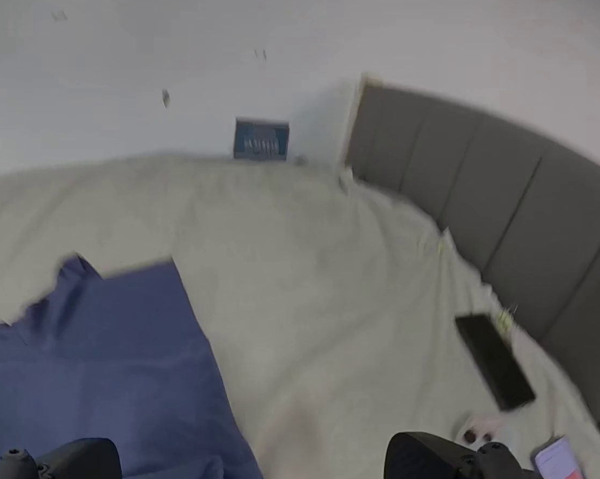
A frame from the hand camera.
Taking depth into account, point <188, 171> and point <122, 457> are 26.1 inches apart.
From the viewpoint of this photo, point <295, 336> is 12.4 inches away.
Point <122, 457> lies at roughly 6.3 inches from the camera.
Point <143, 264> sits 14.5 inches from the camera.
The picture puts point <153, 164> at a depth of 29.1 inches.
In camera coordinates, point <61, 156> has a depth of 29.6 inches.
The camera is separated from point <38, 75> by 24.0 inches.
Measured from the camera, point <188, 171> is 28.2 inches away.
